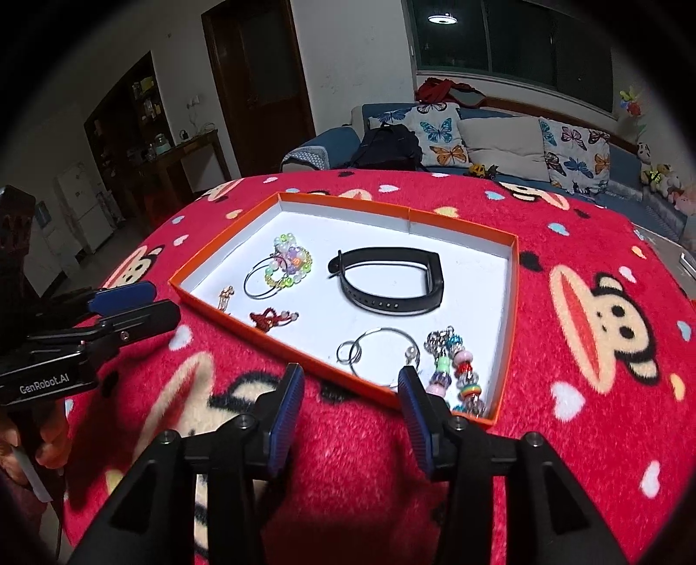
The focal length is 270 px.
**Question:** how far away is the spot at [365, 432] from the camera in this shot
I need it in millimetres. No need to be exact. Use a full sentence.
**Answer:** The distance between the lens and the spot at [365, 432] is 145 millimeters.

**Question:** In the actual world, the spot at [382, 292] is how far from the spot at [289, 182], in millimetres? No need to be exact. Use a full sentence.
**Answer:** From the spot at [382, 292] to the spot at [289, 182] it is 350 millimeters.

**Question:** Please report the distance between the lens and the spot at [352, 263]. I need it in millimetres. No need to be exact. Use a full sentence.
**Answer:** The distance from the camera to the spot at [352, 263] is 240 millimeters.

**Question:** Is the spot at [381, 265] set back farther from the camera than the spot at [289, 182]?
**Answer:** nope

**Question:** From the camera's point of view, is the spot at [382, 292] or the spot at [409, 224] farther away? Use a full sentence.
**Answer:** Between the spot at [409, 224] and the spot at [382, 292], the object deeper in the scene is the spot at [409, 224].

